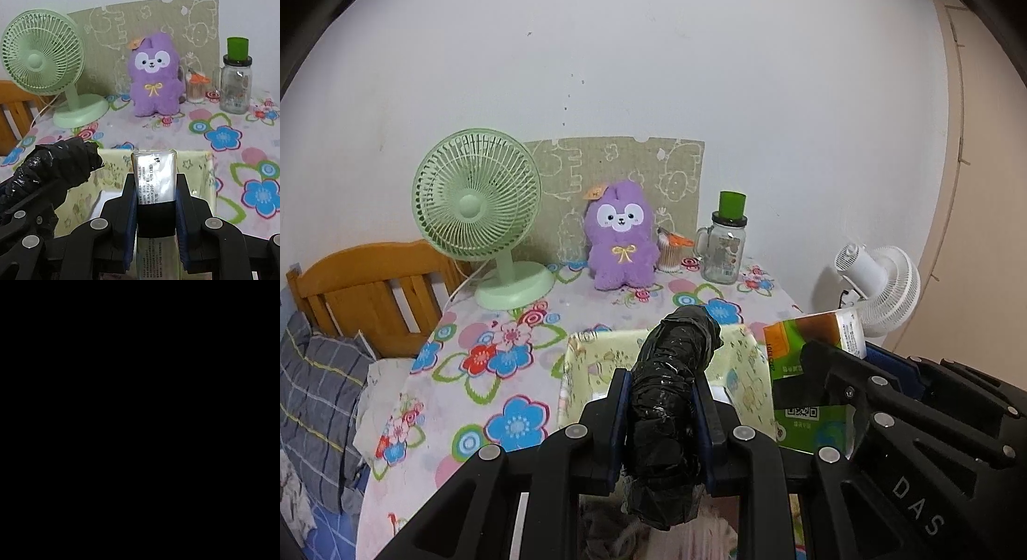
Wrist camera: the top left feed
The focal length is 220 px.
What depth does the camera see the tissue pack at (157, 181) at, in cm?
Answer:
It's 10.6 centimetres away.
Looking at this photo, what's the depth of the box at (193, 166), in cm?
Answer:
That's 30.4 centimetres.
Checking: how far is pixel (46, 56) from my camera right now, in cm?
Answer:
42.7 centimetres, roughly.
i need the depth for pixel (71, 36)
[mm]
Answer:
About 423 millimetres from the camera.
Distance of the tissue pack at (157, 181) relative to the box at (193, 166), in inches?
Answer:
Just about 8.2 inches.
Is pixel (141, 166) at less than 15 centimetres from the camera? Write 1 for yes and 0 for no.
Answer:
1
